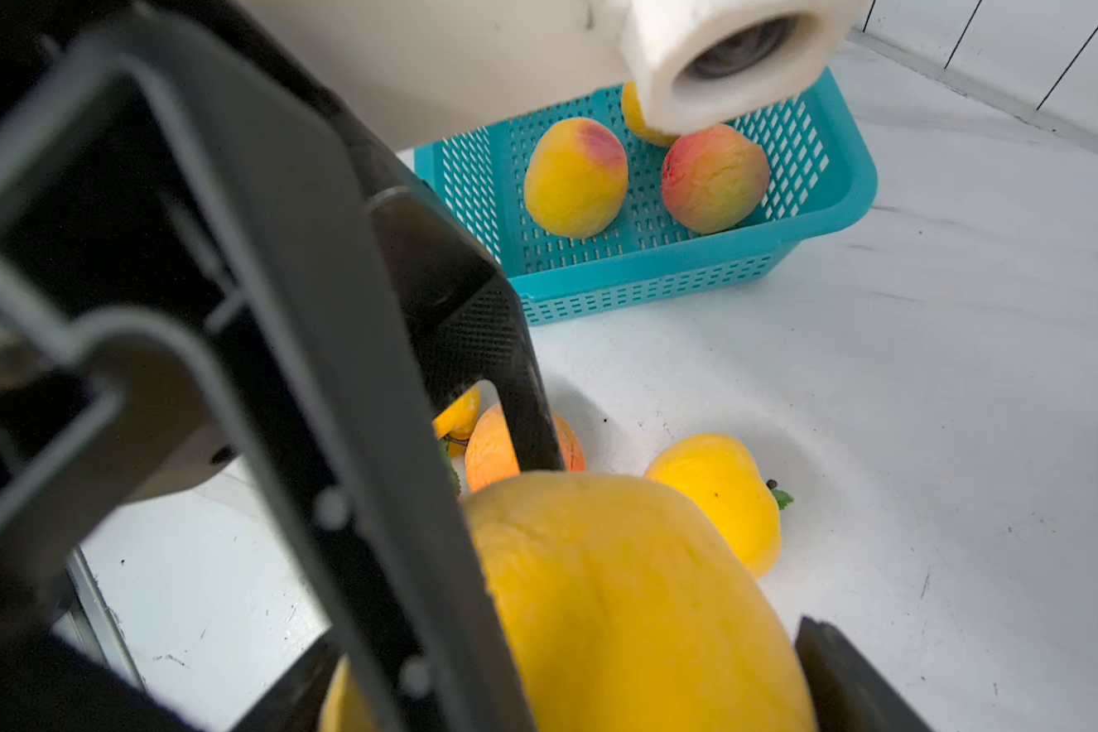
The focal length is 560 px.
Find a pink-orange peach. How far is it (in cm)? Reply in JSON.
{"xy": [715, 166], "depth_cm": 36.6}
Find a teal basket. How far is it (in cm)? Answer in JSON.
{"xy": [642, 259], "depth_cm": 30.6}
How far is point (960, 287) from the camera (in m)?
0.382
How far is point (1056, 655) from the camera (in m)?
0.292
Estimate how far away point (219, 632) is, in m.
0.358
